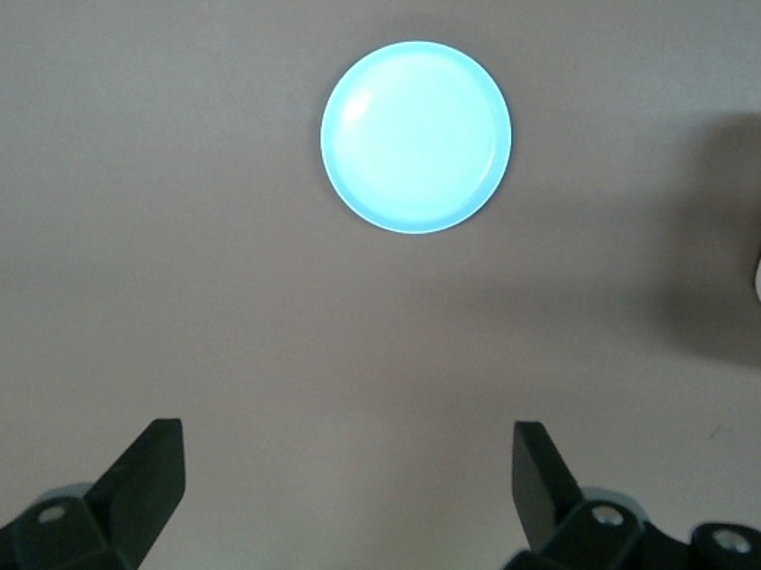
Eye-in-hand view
Query: Is it a move to the right to line the TCP up with the light blue plate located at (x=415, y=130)? Return a boolean.
Result: True
Query: How far forward, along the gripper's axis, is the light blue plate from the tips of the jaws in cm?
Result: 40.2 cm.
Query: Up or down relative to the camera picture to get the arm pointing at the light blue plate?
Result: Up.
